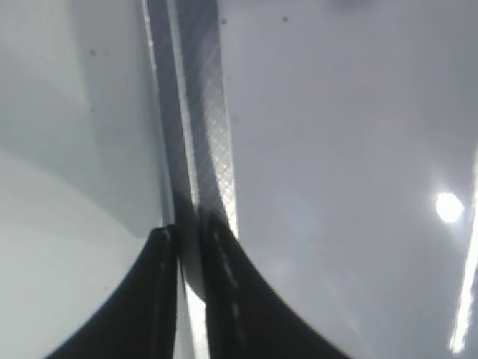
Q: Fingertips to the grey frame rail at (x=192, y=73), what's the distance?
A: 49 mm
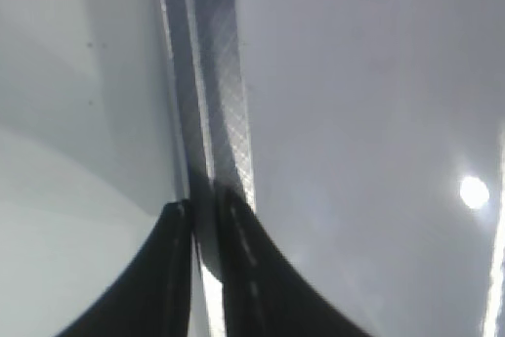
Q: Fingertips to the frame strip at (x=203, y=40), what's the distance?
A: 49 mm
